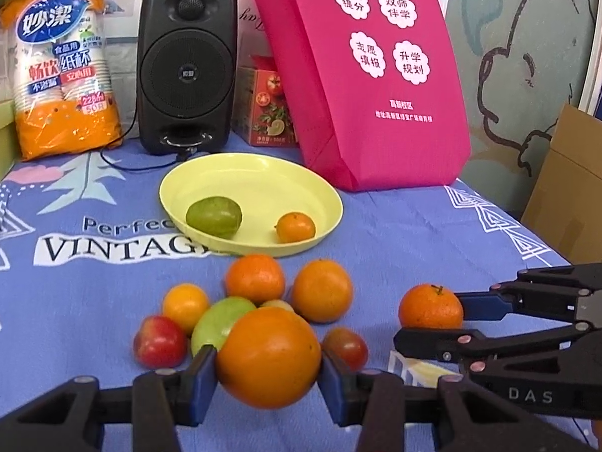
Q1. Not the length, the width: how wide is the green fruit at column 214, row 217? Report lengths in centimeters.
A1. Around 4.7 centimeters, I'd say.

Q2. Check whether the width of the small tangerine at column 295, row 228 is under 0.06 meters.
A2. yes

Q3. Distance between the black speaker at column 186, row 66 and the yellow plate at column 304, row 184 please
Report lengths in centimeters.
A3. Estimated: 20.8 centimeters.

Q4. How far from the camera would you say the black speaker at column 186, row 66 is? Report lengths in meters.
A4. 0.407 meters from the camera.

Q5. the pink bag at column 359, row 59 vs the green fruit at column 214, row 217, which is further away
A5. The pink bag is further away.

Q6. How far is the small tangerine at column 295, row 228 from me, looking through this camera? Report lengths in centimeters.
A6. The depth is 31.7 centimeters.

